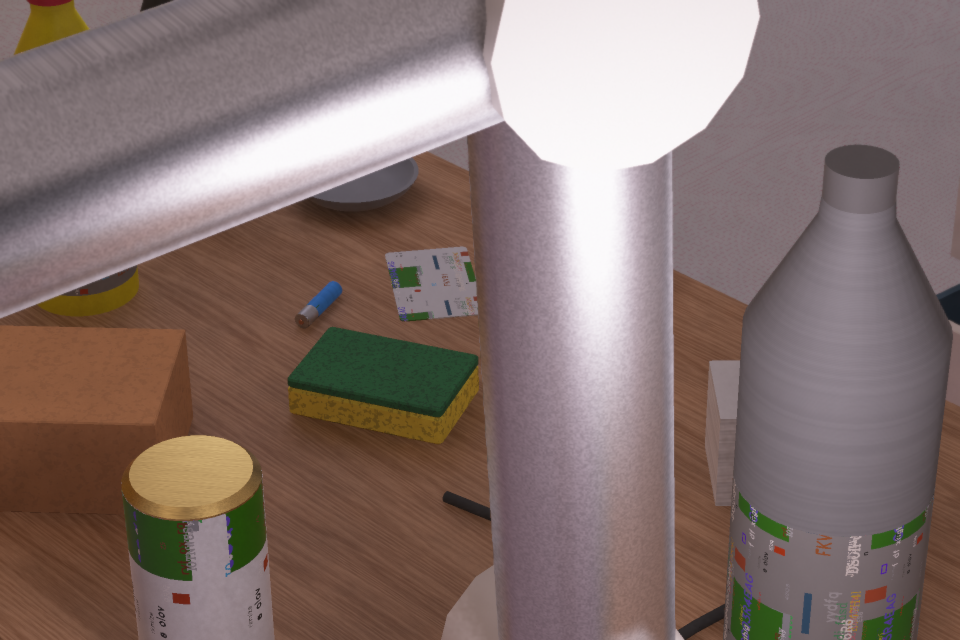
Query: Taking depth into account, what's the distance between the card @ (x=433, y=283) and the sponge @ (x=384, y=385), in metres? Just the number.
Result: 0.160
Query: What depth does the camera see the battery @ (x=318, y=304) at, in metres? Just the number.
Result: 1.395
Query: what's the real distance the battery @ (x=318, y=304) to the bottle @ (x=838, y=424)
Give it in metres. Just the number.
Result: 0.539
